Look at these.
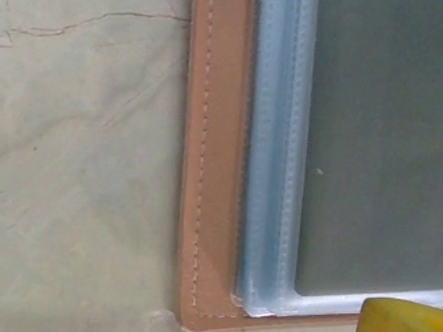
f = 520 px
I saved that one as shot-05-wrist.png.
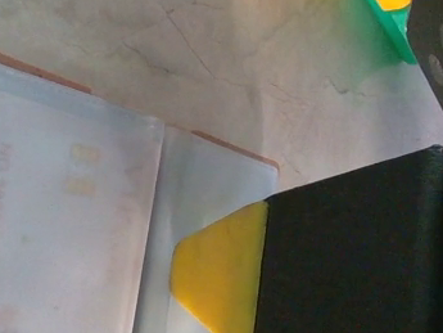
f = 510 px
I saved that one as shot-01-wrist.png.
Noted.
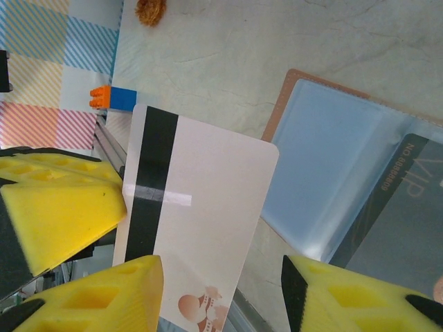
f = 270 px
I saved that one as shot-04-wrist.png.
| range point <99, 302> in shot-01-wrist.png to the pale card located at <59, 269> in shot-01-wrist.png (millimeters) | 16 |
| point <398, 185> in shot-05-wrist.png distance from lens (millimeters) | 129 |
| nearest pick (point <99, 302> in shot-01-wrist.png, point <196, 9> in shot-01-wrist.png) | point <99, 302> in shot-01-wrist.png |
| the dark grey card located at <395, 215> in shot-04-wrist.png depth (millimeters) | 129 |
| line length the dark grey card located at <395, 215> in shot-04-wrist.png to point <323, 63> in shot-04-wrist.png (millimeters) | 100 |
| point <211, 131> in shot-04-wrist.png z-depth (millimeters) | 89 |
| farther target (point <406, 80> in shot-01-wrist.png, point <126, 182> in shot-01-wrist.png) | point <406, 80> in shot-01-wrist.png |
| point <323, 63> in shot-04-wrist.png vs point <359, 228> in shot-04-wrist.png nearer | point <359, 228> in shot-04-wrist.png |
